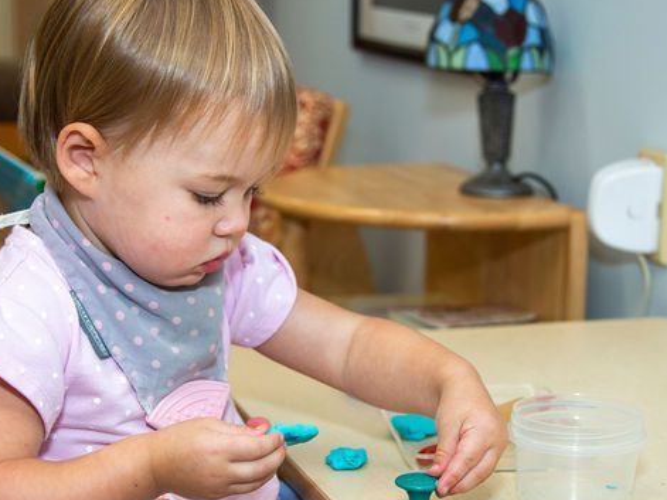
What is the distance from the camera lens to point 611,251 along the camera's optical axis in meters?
1.97

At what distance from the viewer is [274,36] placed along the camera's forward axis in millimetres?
1139

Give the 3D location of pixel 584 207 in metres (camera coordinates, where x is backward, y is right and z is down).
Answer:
(-2.06, 0.35, -0.06)

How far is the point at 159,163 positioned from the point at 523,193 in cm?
101

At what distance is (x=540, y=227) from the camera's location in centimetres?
188

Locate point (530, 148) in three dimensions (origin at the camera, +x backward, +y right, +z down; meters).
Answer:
(-2.21, 0.30, -0.15)

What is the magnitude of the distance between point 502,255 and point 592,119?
239 mm

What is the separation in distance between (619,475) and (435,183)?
3.75 feet

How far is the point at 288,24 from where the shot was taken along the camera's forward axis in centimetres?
352

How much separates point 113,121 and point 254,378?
0.41m

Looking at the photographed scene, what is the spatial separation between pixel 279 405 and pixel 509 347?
32 cm

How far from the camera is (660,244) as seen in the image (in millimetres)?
1812

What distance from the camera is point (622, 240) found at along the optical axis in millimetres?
1811

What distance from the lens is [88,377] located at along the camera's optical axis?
112 centimetres

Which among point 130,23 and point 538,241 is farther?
point 538,241

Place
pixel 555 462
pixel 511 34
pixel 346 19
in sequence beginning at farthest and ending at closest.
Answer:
pixel 346 19 → pixel 511 34 → pixel 555 462

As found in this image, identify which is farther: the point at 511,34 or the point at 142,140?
the point at 511,34

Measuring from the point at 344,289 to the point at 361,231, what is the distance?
0.41m

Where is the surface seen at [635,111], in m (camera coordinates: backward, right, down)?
(-1.88, 0.39, -0.18)

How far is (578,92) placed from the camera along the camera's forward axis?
6.68 feet

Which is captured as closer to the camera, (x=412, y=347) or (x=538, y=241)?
(x=412, y=347)

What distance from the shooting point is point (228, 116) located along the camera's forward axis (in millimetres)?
1092

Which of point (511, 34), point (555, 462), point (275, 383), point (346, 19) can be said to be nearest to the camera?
point (555, 462)
